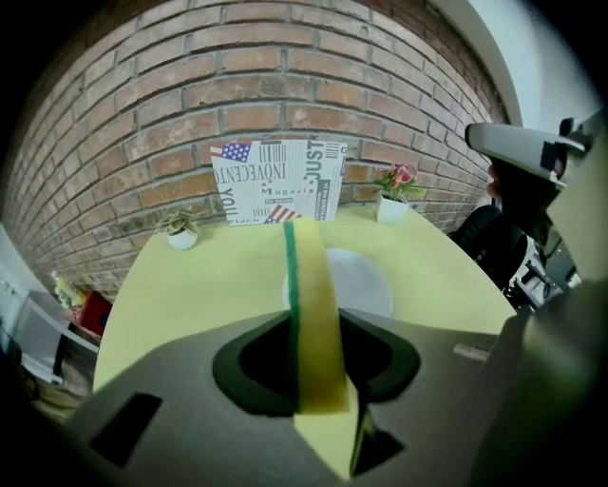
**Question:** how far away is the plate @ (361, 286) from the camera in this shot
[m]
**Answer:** about 0.202 m

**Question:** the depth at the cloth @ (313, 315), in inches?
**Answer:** about 3.9 in

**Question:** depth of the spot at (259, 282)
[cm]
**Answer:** about 20.8 cm

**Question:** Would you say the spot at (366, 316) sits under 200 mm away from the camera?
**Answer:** yes

